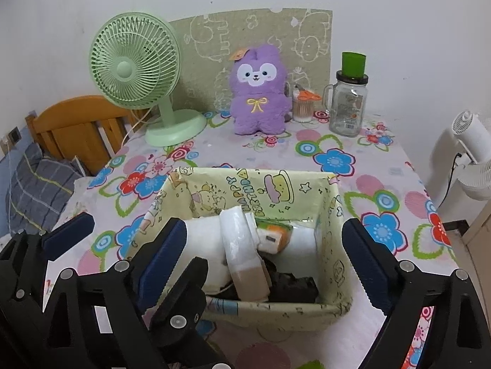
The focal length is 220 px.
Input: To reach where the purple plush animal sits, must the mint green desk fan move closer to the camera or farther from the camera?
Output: Farther
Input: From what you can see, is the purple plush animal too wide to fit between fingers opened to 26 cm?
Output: No
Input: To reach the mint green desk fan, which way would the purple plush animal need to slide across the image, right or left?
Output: Left
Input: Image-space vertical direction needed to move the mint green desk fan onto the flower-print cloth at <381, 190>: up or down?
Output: Down
